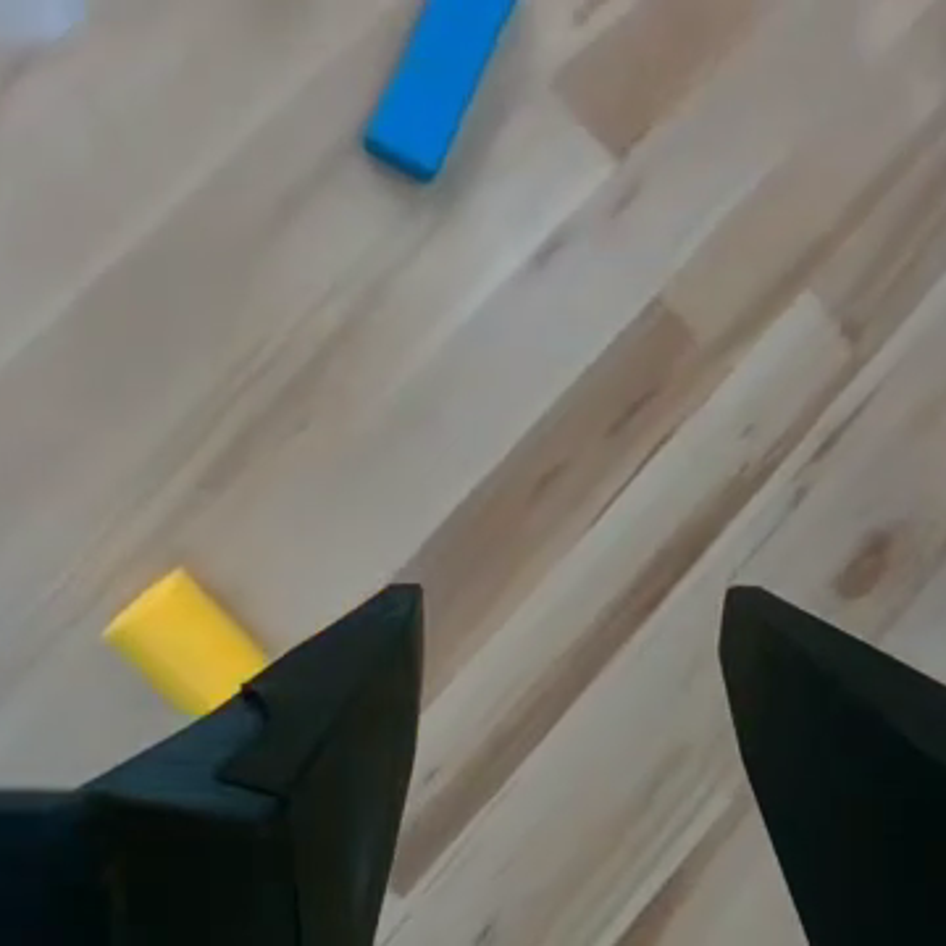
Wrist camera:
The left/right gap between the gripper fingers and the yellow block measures 4.2 inches left.
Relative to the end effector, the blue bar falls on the left.
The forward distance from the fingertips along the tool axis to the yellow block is 5.1 inches.
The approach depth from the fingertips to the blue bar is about 8.1 inches.
